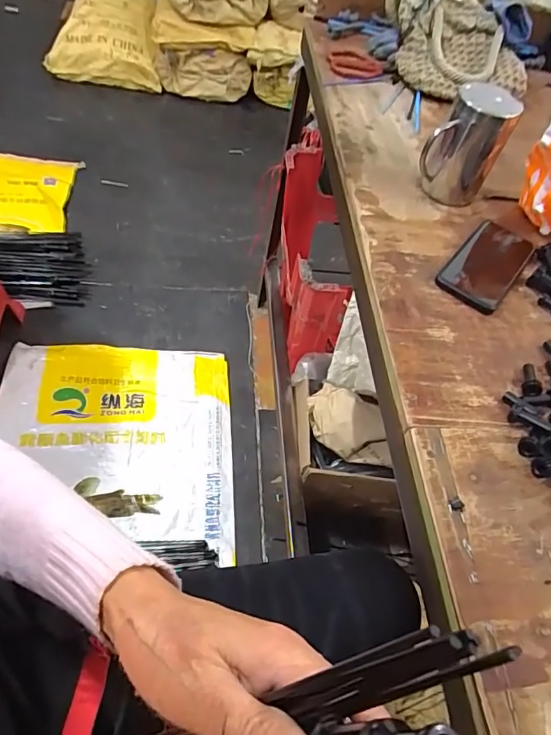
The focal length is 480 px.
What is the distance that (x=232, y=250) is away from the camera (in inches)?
64.65

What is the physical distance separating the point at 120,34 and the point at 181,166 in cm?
59.0

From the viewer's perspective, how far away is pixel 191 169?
73.58 inches

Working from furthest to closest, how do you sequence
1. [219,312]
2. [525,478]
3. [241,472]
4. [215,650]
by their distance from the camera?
[219,312] > [241,472] > [525,478] > [215,650]

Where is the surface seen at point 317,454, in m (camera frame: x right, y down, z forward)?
(0.090, 0.188, 1.006)

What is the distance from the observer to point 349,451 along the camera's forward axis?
3.186 feet

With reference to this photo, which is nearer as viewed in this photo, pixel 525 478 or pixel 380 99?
pixel 525 478

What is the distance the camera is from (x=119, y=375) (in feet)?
4.063

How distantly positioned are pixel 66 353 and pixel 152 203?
27.76 inches

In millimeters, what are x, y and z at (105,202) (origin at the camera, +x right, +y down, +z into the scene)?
(-576, -551, 1646)

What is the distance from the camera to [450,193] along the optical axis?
651mm

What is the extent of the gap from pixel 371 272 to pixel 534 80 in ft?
2.235

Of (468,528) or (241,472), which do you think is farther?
(241,472)

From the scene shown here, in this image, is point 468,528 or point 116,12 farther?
point 116,12

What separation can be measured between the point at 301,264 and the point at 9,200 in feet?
3.843

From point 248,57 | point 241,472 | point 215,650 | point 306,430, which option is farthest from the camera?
point 248,57

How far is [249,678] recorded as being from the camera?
0.187 metres

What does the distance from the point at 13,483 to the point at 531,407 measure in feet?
1.428

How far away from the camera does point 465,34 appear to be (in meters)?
0.853

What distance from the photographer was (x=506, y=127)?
22.89 inches

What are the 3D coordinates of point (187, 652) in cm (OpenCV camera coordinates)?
(-3.7, 12.0, 19.1)

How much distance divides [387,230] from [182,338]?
0.869 metres

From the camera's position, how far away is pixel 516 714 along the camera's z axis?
301mm
